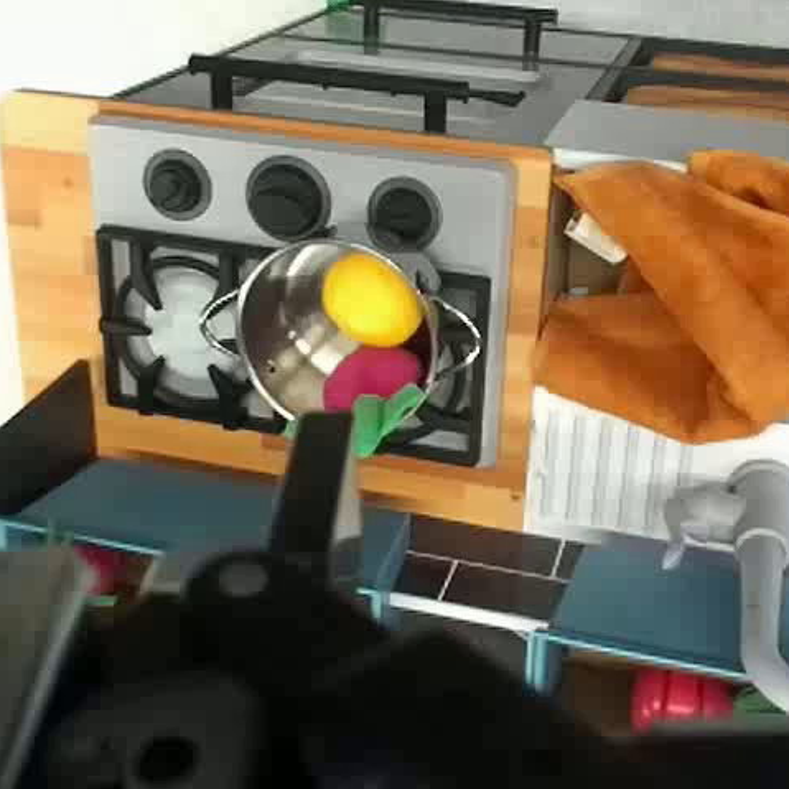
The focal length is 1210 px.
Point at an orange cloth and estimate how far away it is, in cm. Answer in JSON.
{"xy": [712, 363], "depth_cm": 72.3}
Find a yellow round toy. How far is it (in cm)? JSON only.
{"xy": [368, 297], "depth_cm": 71.6}
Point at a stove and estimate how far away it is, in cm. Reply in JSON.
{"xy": [213, 193], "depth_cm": 80.1}
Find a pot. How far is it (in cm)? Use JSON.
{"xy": [294, 346], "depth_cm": 77.4}
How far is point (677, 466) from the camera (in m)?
0.799
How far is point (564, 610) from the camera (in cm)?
72.5
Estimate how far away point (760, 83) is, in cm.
109.0
